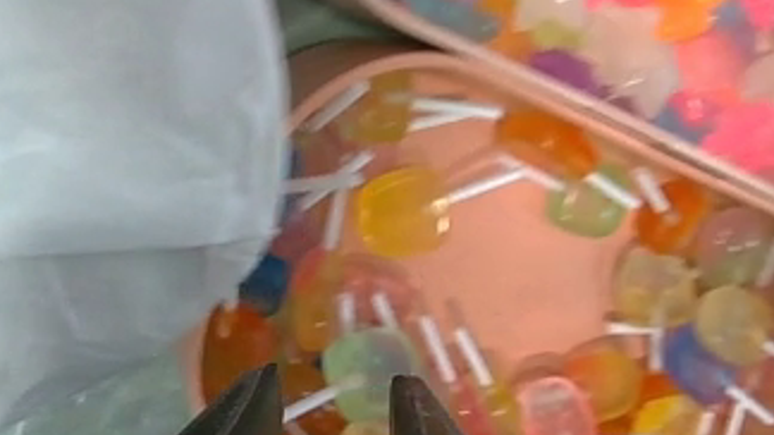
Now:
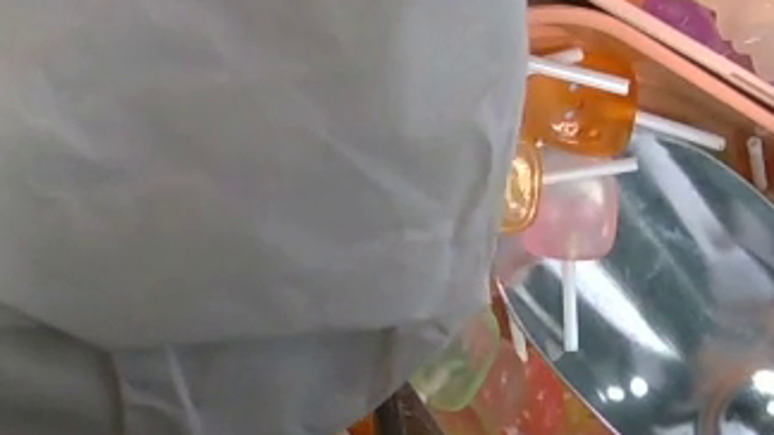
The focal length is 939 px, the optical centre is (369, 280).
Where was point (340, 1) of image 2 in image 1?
[133, 30]
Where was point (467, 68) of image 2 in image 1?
[227, 70]
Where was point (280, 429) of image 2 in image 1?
[136, 325]
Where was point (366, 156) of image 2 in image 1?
[164, 128]
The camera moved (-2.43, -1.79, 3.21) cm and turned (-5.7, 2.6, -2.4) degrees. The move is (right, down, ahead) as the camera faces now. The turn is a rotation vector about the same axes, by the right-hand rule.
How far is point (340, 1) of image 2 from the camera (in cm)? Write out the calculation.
Match in image 1: (133, 30)
Lens distortion: small
With the camera's turn undone = (133, 30) rotated by (5.7, -2.6, 2.4) degrees = (92, -88)
Shift in x = 92 - 340 = -248 px
Pixels from centre = 92 - 369 = -277 px
Depth = (focal length * move right - pixels from centre * move ahead) / shift = (939 * (-2.43) - (-277) * 3.21) / (-248) = (-2281.77 - (-889.17)) / (-248) = -1392.6 / (-248) = 5.6 cm
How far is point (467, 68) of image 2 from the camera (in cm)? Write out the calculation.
Match in image 1: (227, 70)
Lens distortion: small
With the camera's turn undone = (227, 70) rotated by (5.7, -2.6, 2.4) degrees = (190, -40)
Shift in x = 190 - 467 = -277 px
Pixels from centre = 190 - 369 = -179 px
Depth = (focal length * move right - pixels from centre * move ahead) / shift = (939 * (-2.43) - (-179) * 3.21) / (-277) = (-2281.77 - (-574.59)) / (-277) = -1707.18 / (-277) = 6.2 cm
